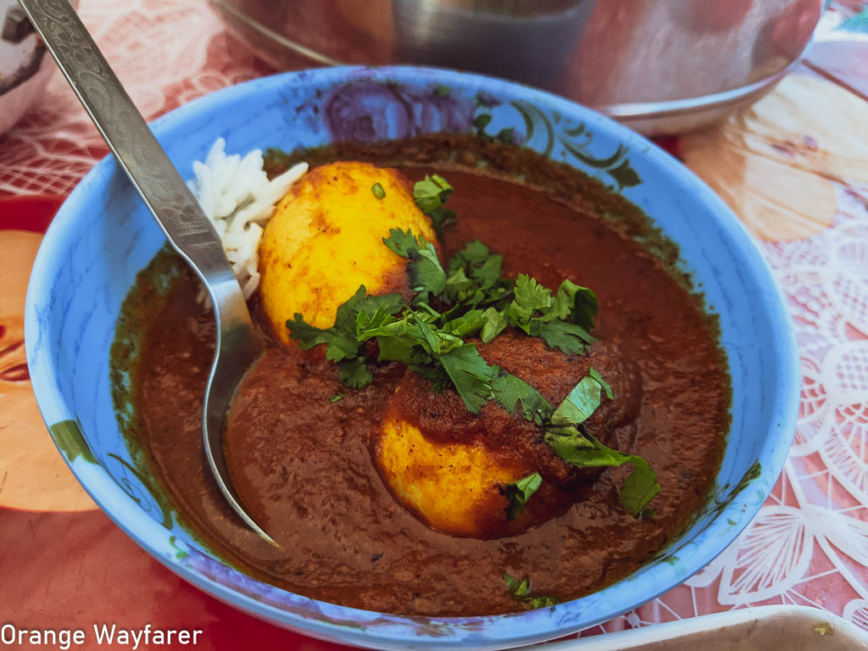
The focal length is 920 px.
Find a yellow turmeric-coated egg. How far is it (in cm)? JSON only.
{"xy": [334, 242], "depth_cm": 21.1}
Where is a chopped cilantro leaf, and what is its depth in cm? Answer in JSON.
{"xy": [594, 450], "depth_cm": 18.1}
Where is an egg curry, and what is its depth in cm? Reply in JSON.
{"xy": [446, 388], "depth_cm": 18.5}
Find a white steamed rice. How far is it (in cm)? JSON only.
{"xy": [239, 204], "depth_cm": 23.1}
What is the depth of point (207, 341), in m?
0.22
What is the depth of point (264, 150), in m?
0.24
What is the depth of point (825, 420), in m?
0.23
